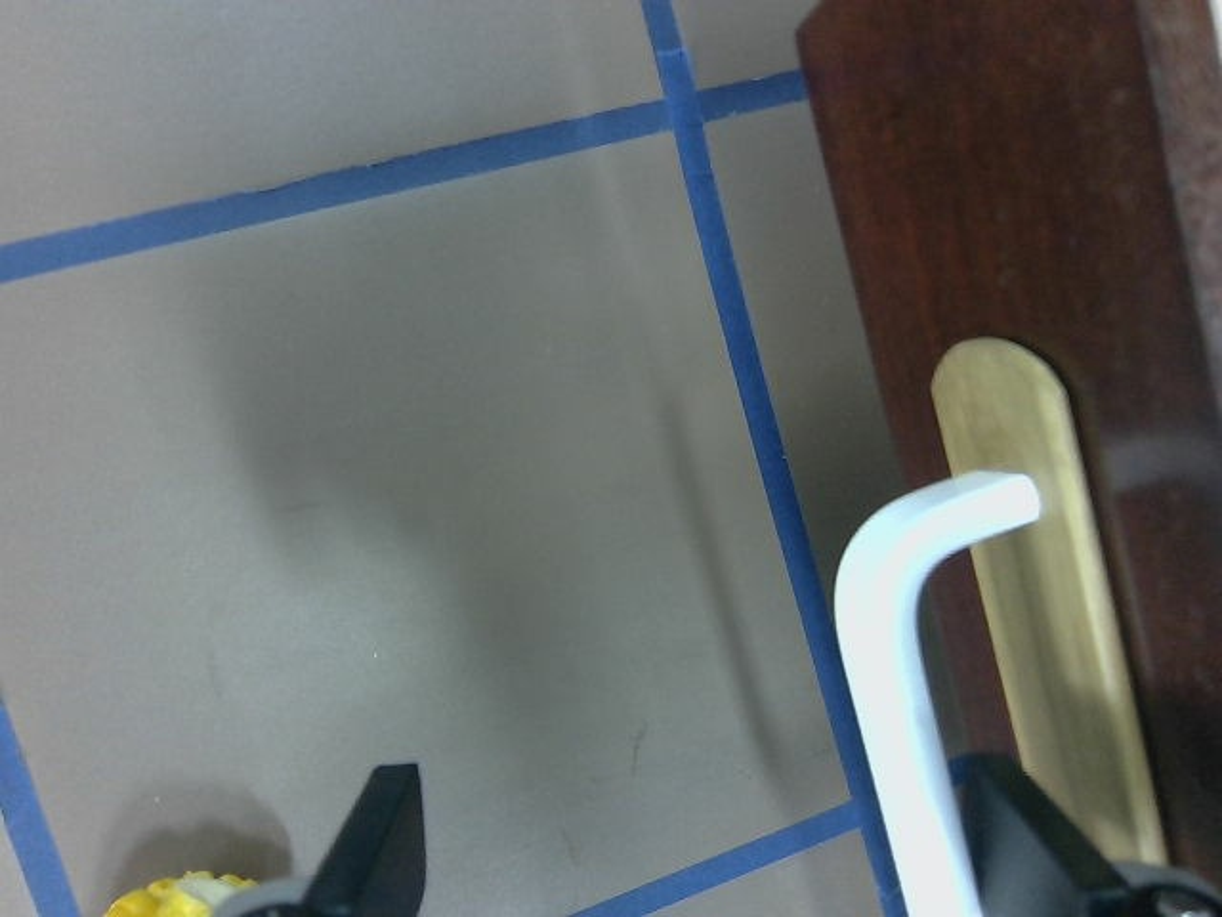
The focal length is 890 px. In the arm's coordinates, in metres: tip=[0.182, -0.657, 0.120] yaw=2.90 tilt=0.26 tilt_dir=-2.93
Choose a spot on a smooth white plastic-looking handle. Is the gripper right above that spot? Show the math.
Smooth white plastic-looking handle: at (930, 524)
Spot straight below the gripper: (571, 646)
Gap right in the picture ≈ 0.027 m
Gap up in the picture ≈ 0.048 m
Picture right, in the arm's axes = (cos(yaw), sin(yaw)) = (cos(2.90), sin(2.90)) = (-0.971, 0.239)
Picture up, in the arm's axes = (-sin(yaw), cos(yaw)) = (-0.239, -0.971)
Move = gap right × picture right + gap up × picture up = 0.027 × (-0.971, 0.239) + 0.048 × (-0.239, -0.971) = (-0.038, -0.040) m
Target = tip + move = (0.182, -0.657) + (-0.038, -0.040) = (0.144, -0.697) m
Length of the move = √((-0.038)² + (-0.040)²) = 0.055 m
Lined up (within 0.02 m)? 0.055 ≥ 0.02, so no
